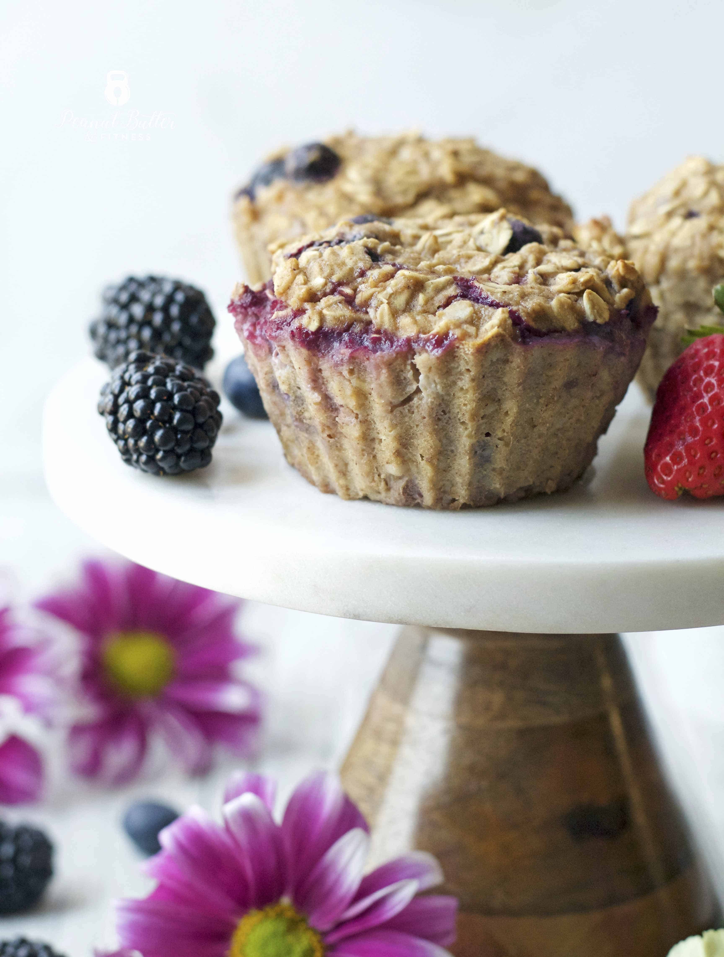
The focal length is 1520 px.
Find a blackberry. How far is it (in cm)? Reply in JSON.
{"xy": [161, 414], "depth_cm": 24.9}
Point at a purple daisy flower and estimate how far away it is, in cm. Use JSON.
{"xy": [155, 670], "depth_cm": 35.4}
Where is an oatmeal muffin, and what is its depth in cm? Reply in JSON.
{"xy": [445, 356], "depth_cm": 23.4}
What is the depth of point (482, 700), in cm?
28.2
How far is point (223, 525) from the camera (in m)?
0.23
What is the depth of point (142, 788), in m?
0.35
